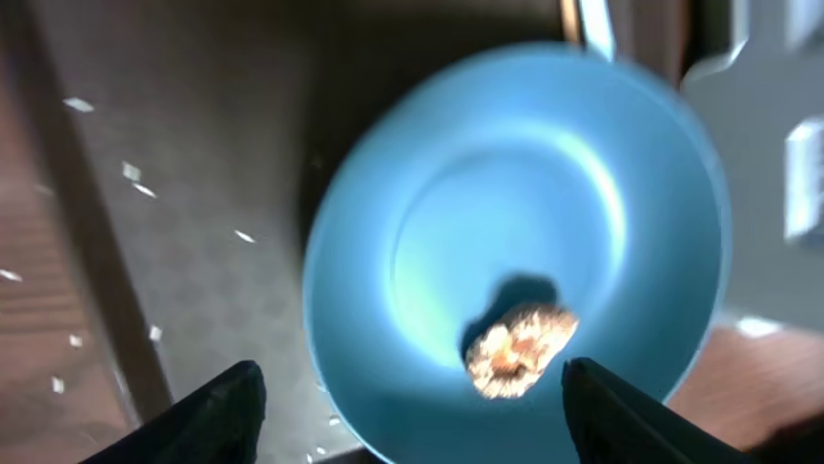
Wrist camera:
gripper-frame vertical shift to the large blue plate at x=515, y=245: Down 3.6 cm.
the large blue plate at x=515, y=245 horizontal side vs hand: Right.
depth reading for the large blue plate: 23.2 cm.
